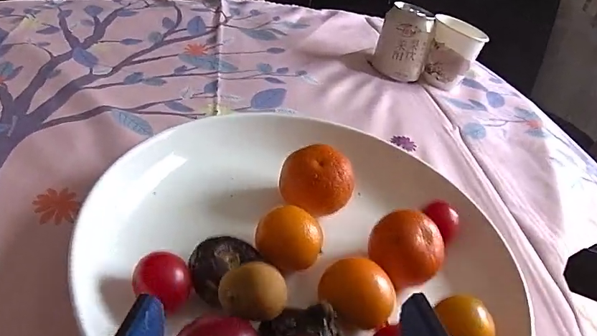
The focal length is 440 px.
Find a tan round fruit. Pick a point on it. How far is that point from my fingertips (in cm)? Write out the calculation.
Where the fingertips would meet: pixel (280, 307), depth ≈ 13.1 cm
Tan round fruit: pixel (253, 290), depth ≈ 18.3 cm
Forward = object depth − fingertip depth = 18.3 − 13.1 = 5.2 cm
Right of the fingertips ≈ -1.1 cm
Down from the fingertips ≈ 0.7 cm
Straight-line distance = √(forward² + right² + down²) = √(5.2² + (-1.1)² + 0.7²) = 5.4 cm
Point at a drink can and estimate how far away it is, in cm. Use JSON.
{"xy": [404, 49], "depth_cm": 50.1}
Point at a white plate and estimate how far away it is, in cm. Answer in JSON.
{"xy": [158, 178], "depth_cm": 26.1}
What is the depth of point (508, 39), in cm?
134.9
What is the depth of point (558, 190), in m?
0.387
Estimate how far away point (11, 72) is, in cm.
37.0
